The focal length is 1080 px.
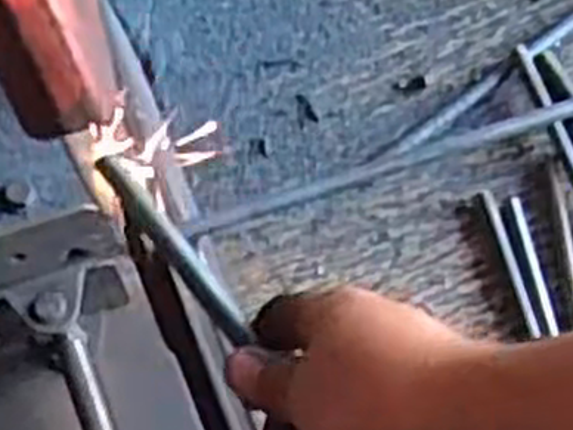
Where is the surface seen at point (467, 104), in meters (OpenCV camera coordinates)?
(0.131, -0.080, 0.783)

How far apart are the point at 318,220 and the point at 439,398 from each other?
0.425m

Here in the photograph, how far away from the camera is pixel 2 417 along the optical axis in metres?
0.641

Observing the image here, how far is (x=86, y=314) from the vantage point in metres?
0.653

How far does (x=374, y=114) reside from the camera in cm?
79.2

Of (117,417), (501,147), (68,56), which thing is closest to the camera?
(68,56)

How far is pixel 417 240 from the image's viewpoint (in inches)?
29.53

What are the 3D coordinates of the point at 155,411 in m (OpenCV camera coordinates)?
(-0.075, 0.114, 0.632)

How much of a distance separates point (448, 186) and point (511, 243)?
62 millimetres

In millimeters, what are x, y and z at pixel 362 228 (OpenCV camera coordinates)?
(53, 9, 758)

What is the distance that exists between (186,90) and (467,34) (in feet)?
0.703

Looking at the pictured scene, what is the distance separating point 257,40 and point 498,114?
18.8 cm

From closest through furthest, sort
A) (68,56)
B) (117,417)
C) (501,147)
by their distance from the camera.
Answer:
(68,56) < (117,417) < (501,147)

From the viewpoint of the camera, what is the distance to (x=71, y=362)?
611 millimetres

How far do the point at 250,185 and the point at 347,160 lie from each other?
7.2cm

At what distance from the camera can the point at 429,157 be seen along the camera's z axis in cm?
76.7

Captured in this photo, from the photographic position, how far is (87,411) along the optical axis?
0.605 meters

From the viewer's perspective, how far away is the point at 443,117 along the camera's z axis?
78.0cm

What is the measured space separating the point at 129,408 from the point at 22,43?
13.98 inches

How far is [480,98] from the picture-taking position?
784mm

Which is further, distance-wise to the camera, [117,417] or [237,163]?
[237,163]

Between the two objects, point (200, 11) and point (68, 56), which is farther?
point (200, 11)
